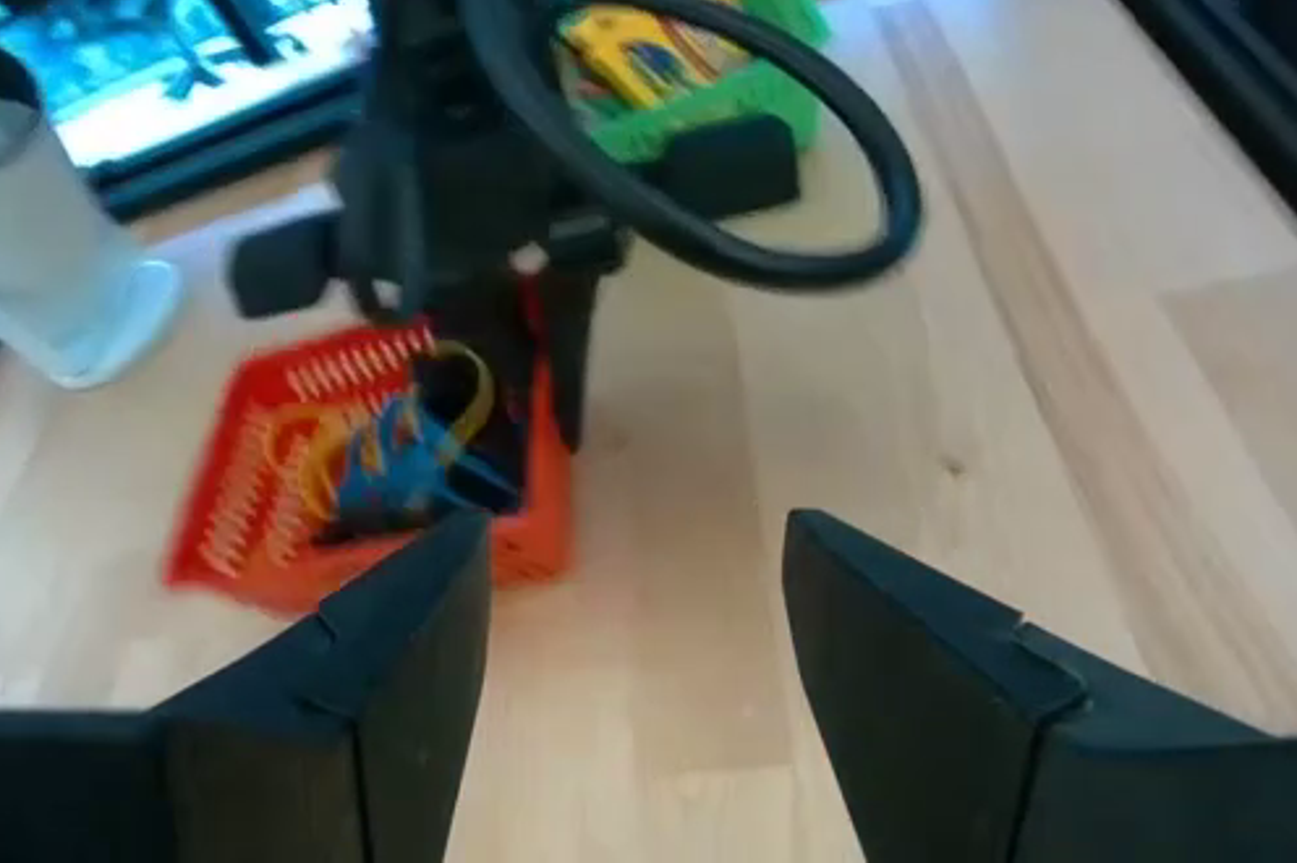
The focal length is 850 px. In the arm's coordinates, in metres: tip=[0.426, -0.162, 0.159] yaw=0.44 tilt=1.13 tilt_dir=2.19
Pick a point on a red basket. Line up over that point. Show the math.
Red basket: at (244, 553)
Going straight down, the gripper lands: below the picture
Error right in the picture ≈ -0.193 m
Error up in the picture ≈ 0.122 m
Picture right, in the arm's axes = (cos(yaw), sin(yaw)) = (cos(0.44), sin(0.44)) = (0.905, 0.426)
Picture up, in the arm's axes = (-sin(yaw), cos(yaw)) = (-0.426, 0.905)
Move = error right × picture right + error up × picture up = -0.193 × (0.905, 0.426) + 0.122 × (-0.426, 0.905) = (-0.227, 0.028) m
Target = tip + move = (0.426, -0.162) + (-0.227, 0.028) = (0.199, -0.134) m
Distance to move = √((-0.227)² + 0.028²) = 0.229 m
Lined up before moving (within 0.02 m)? 0.229 ≥ 0.02, so no
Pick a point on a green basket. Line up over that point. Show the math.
Green basket: at (754, 90)
Going straight down, the gripper lands: below the picture
Error right in the picture ≈ 0.039 m
Error up in the picture ≈ 0.285 m
Picture right, in the arm's axes = (cos(yaw), sin(yaw)) = (cos(0.44), sin(0.44)) = (0.905, 0.426)
Picture up, in the arm's axes = (-sin(yaw), cos(yaw)) = (-0.426, 0.905)
Move = error right × picture right + error up × picture up = 0.039 × (0.905, 0.426) + 0.285 × (-0.426, 0.905) = (-0.086, 0.275) m
Target = tip + move = (0.426, -0.162) + (-0.086, 0.275) = (0.340, 0.113) m
Distance to move = √((-0.086)² + 0.275²) = 0.288 m
Lined up before moving (within 0.02 m)? 0.288 ≥ 0.02, so no
